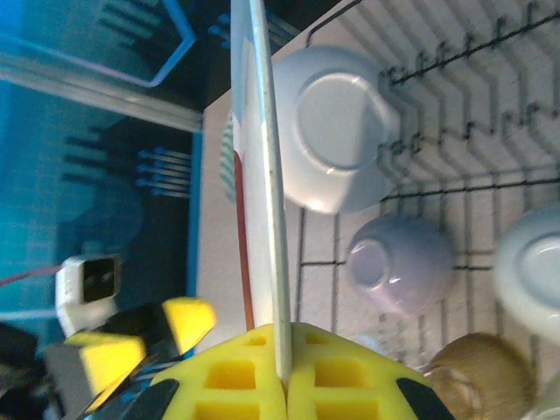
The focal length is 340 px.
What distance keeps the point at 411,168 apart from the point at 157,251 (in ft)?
2.18

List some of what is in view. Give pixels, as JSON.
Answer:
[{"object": "plate", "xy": [262, 175]}]

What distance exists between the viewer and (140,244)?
836 mm

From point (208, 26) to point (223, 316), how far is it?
0.57 meters

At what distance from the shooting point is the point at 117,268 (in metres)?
0.35

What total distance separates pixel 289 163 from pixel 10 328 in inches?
12.28

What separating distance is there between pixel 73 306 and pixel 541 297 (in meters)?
0.38

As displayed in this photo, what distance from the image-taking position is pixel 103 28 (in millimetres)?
623

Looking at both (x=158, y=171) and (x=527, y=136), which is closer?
(x=527, y=136)

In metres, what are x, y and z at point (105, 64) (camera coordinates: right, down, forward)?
(-0.377, -0.320, 0.728)

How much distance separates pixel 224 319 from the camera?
72.0cm

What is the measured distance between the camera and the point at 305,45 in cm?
60.8

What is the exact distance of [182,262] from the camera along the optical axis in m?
0.90

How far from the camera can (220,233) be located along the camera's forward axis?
2.528 ft

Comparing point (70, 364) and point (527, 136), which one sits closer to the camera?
point (70, 364)

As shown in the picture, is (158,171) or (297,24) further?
(158,171)

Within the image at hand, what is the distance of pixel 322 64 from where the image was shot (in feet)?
1.25

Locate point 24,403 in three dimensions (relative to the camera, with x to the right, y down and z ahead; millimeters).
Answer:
(-238, 176, 314)
